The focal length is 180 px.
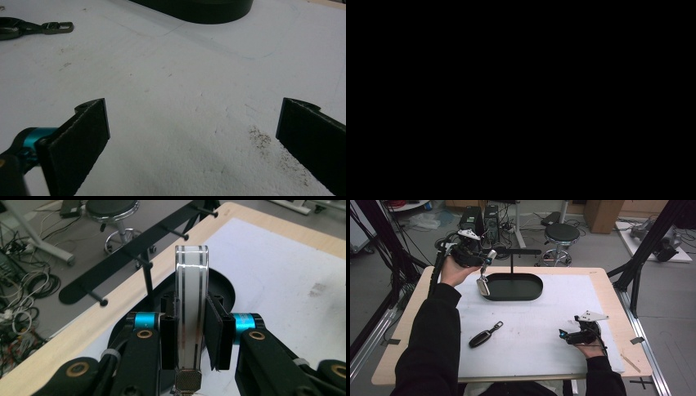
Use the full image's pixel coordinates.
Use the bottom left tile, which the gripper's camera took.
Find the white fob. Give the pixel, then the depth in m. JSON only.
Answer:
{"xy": [192, 301], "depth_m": 0.092}

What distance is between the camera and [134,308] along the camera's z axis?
1.153 ft

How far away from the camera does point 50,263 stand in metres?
1.401

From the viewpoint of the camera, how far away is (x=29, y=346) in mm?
1002

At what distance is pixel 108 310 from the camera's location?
40.6 centimetres

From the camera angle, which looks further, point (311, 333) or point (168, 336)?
point (311, 333)

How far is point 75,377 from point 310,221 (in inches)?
85.96

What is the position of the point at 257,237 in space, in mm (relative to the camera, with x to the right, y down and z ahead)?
(244, -176, 510)

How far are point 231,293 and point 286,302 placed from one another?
0.393 feet

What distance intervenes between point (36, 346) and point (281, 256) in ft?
4.104

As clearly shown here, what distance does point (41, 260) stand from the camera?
141.6 centimetres

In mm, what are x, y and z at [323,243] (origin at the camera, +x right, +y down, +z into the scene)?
(439, -161, 513)

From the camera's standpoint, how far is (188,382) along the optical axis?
0.104 m

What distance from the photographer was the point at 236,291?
15.85 inches

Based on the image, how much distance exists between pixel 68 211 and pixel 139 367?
2.187 m

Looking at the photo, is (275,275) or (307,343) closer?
(307,343)

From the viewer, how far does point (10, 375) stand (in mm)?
334

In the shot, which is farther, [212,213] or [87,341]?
[87,341]
